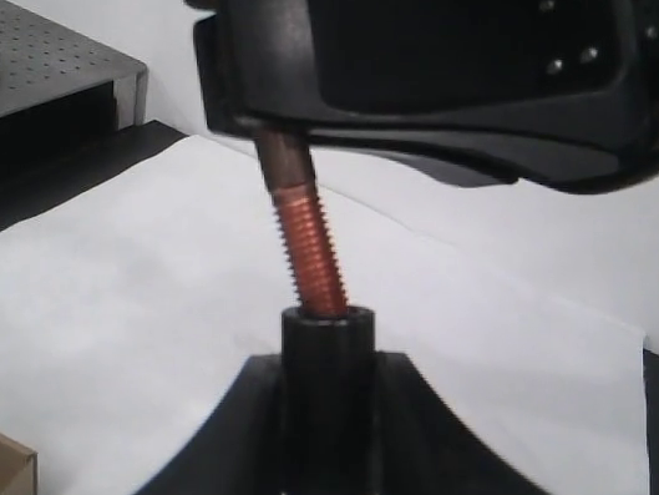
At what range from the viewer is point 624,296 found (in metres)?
0.63

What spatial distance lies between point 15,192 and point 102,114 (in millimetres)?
162

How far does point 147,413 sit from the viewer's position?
44.4cm

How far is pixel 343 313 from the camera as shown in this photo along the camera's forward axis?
108 mm

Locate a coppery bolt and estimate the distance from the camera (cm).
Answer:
[300,236], 10.6 cm

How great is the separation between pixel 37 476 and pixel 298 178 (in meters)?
0.37

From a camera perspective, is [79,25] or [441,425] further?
[79,25]

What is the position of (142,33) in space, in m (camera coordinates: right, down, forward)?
(-0.225, -0.258, 0.732)

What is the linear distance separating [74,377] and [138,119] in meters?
0.43

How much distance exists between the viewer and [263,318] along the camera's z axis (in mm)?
545

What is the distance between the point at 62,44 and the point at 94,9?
0.188 feet

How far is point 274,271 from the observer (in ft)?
1.97

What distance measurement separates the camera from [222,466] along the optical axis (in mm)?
79

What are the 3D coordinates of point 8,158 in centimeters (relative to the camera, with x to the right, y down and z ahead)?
(-32.5, -9.0, 62.0)

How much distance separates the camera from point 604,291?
642mm

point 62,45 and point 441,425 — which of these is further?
point 62,45

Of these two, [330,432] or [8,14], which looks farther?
[8,14]

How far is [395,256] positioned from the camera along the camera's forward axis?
0.66m

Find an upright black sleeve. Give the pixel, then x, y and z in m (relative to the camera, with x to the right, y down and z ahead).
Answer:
(328,434), at (0.000, 0.031, 0.104)
